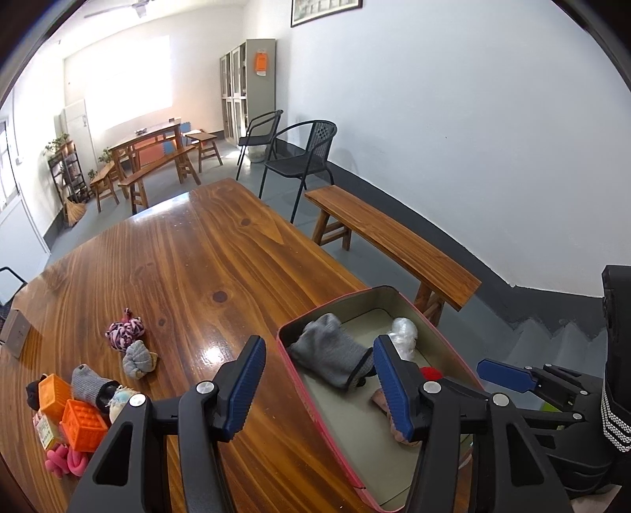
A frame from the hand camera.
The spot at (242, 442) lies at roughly 223mm from the camera.
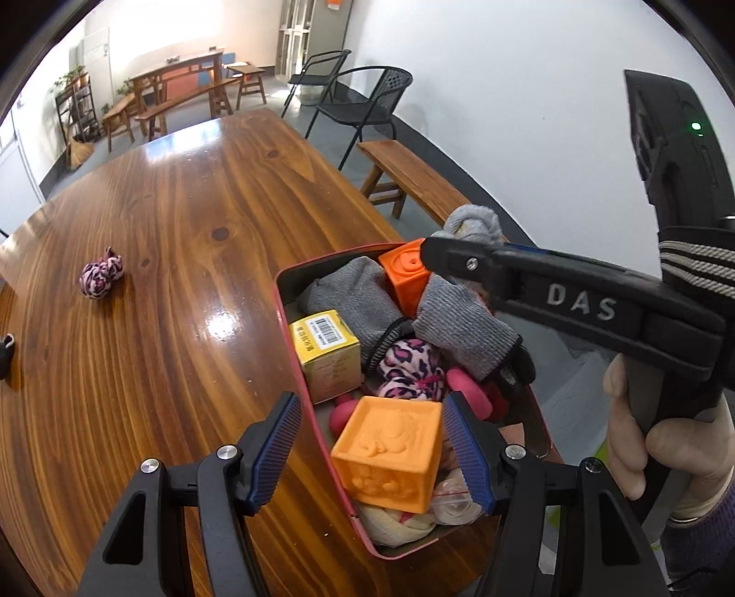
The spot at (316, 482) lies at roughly 204mm from the camera.
